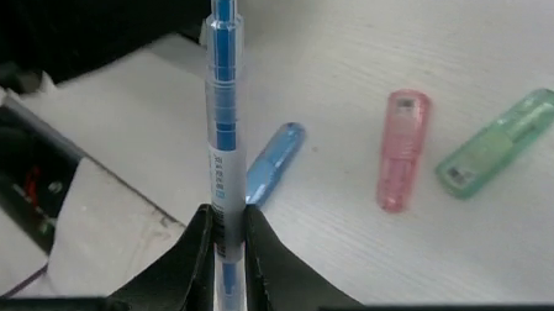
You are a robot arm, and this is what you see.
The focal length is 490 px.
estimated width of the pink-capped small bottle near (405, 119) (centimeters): 2.5
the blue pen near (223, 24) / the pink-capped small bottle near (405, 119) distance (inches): 10.3
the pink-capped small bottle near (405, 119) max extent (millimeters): 85
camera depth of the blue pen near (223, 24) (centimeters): 10.2
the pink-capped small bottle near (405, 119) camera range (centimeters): 33.5
